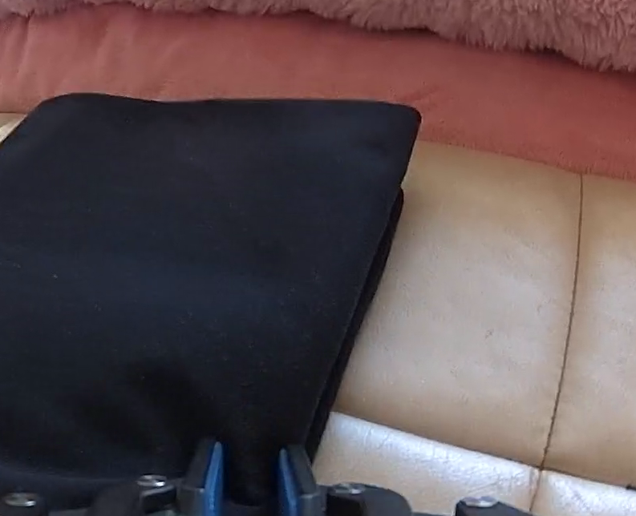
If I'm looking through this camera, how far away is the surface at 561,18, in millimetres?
around 275 mm
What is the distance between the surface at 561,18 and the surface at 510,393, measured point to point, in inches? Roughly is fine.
around 8 in
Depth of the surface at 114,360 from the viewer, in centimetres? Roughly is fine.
around 16 cm
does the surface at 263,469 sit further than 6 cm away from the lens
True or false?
true
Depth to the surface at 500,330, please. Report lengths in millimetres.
around 200 mm
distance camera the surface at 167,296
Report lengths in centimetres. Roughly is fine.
around 18 cm
